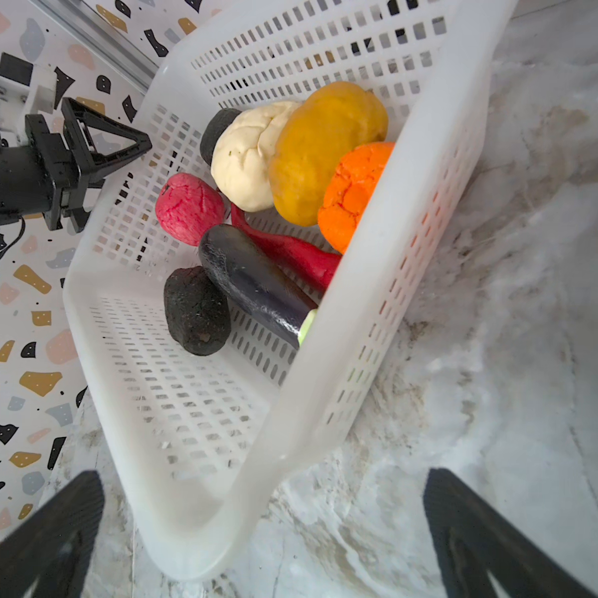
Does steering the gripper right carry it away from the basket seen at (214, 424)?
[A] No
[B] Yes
[B] Yes

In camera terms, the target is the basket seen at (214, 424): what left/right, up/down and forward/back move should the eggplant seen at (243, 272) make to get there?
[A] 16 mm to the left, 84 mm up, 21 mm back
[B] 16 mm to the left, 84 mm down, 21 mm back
[B] 16 mm to the left, 84 mm down, 21 mm back

